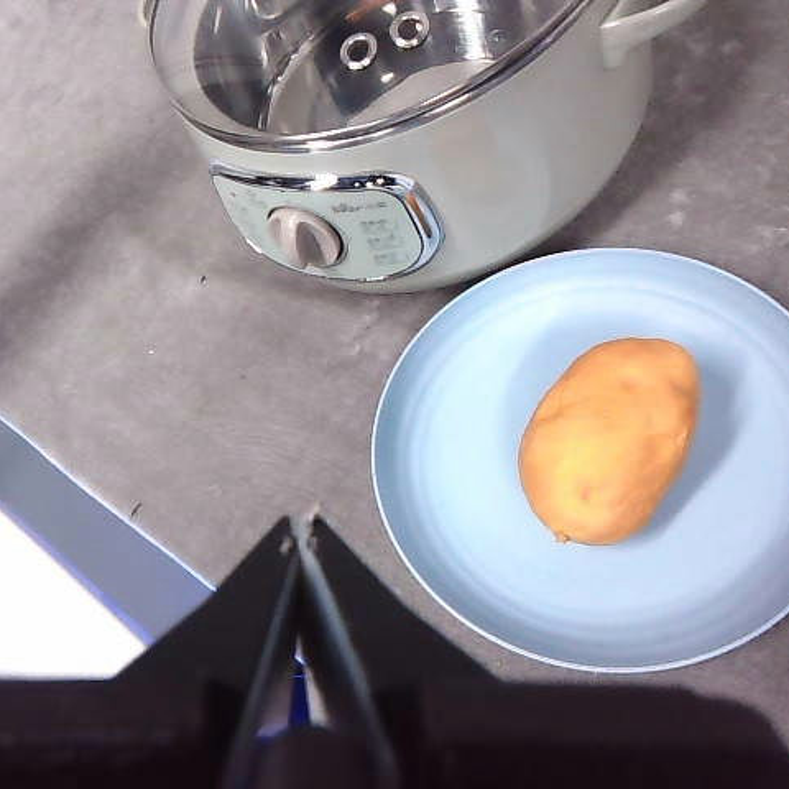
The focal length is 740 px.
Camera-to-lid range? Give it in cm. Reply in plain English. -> Seen from the camera, the lid lies at a depth of 45.8 centimetres.
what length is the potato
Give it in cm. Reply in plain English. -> Measured along its longest side, the potato is about 9.3 centimetres.
